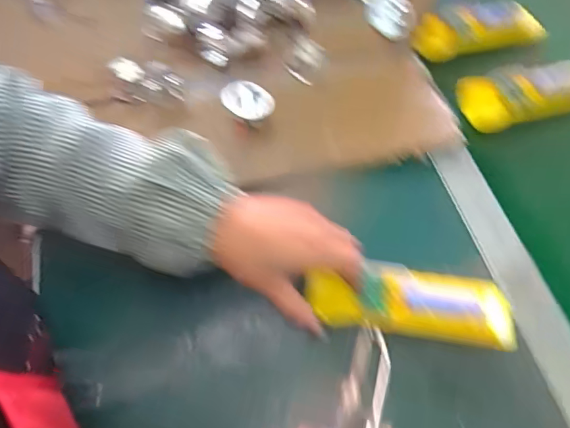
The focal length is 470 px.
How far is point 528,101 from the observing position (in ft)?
1.710

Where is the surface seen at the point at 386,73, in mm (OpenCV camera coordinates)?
(114, -157, 536)

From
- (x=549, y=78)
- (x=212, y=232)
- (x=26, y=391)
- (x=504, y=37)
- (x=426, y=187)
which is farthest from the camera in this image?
(x=504, y=37)

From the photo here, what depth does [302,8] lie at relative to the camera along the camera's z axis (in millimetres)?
566

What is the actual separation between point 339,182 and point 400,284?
0.158 metres

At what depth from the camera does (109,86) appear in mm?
519

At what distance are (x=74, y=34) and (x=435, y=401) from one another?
22.39 inches

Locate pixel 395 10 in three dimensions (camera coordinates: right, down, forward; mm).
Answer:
(132, -240, 570)

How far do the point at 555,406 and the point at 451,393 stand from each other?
0.252 ft

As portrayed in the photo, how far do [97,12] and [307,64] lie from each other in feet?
0.922

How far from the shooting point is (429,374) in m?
0.381

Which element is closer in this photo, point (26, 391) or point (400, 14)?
point (26, 391)

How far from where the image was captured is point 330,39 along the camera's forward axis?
570mm

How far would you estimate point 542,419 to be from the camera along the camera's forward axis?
1.134ft

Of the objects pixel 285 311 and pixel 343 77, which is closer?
pixel 285 311

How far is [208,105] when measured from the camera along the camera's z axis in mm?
522

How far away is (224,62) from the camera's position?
0.549 metres

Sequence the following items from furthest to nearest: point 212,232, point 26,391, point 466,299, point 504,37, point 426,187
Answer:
point 504,37
point 426,187
point 466,299
point 212,232
point 26,391

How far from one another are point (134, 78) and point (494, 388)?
45.8cm

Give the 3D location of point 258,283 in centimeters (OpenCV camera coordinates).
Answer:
(-2.0, 5.2, 34.9)

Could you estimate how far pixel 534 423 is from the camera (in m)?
0.346

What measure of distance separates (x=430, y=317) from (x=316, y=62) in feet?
1.034

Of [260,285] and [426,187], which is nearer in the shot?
[260,285]
